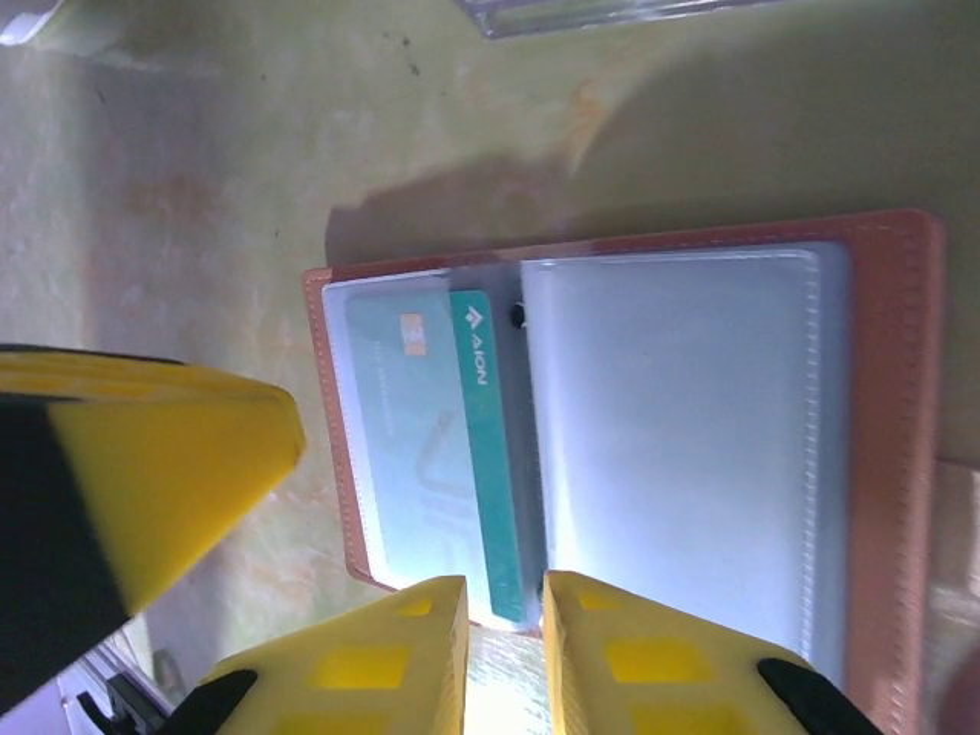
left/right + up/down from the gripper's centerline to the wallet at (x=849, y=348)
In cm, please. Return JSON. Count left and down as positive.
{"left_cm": -6, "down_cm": -3}

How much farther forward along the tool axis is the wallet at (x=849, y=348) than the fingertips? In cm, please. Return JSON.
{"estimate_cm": 2}

